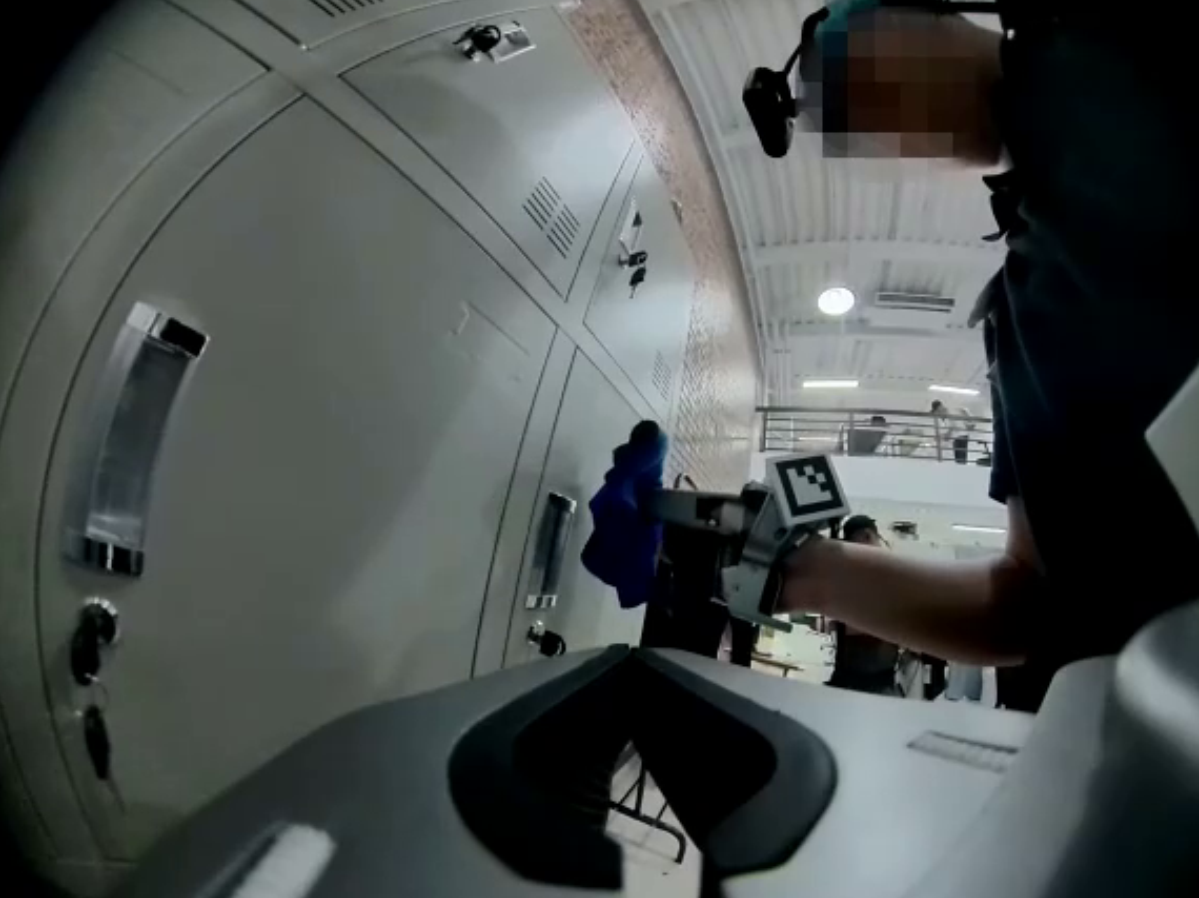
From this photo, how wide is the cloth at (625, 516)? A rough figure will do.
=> 7 centimeters
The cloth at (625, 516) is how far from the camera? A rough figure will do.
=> I'd estimate 28 centimeters.
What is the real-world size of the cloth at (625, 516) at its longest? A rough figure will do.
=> Roughly 16 centimeters.
